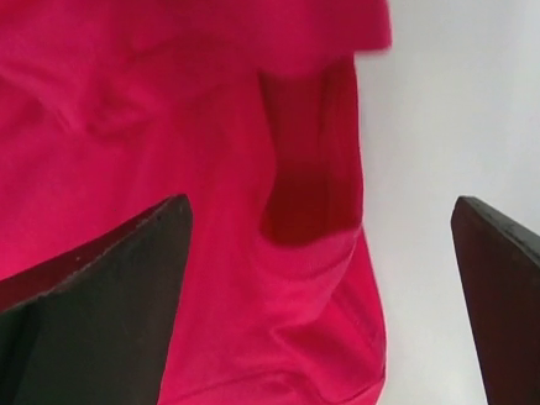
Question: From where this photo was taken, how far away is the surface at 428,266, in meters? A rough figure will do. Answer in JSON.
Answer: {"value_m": 0.25}

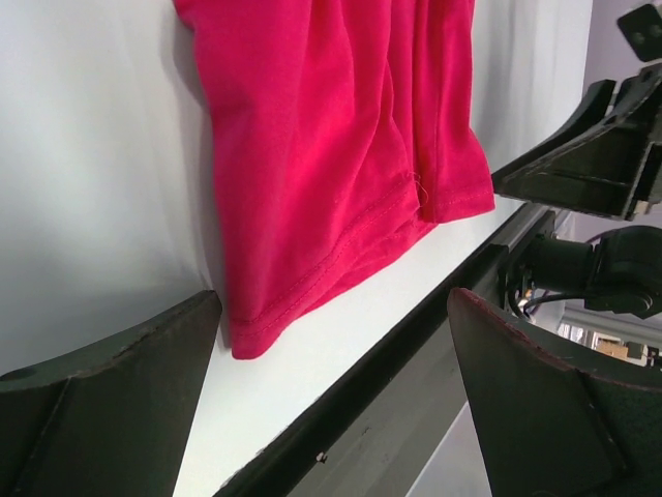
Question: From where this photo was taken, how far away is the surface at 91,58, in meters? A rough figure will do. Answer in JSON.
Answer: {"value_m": 0.11}

